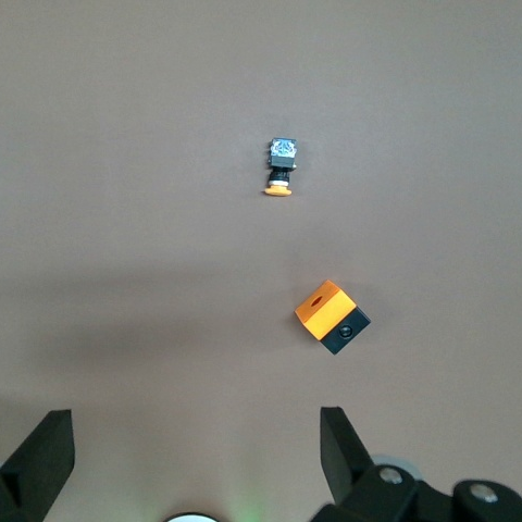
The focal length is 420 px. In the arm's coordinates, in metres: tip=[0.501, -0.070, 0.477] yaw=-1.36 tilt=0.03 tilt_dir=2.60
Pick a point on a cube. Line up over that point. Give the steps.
Cube: pixel (328, 314)
Spot straight below the gripper: (220, 258)
Gap right in the picture ~ 0.149 m
Gap up in the picture ~ -0.071 m
Picture right, in the arm's axes = (cos(yaw), sin(yaw)) = (cos(-1.36), sin(-1.36)) = (0.209, -0.978)
Picture up, in the arm's axes = (-sin(yaw), cos(yaw)) = (0.978, 0.209)
Move = gap right * picture right + gap up * picture up = 0.149 * (0.209, -0.978) + (-0.071) * (0.978, 0.209) = (-0.038, -0.161) m
Target = tip + move = (0.501, -0.070) + (-0.038, -0.161) = (0.463, -0.231) m
Length of the move = sqrt((-0.038)**2 + (-0.161)**2) = 0.165 m
Lined up already (within 0.02 m)? 0.165 >= 0.02, so no
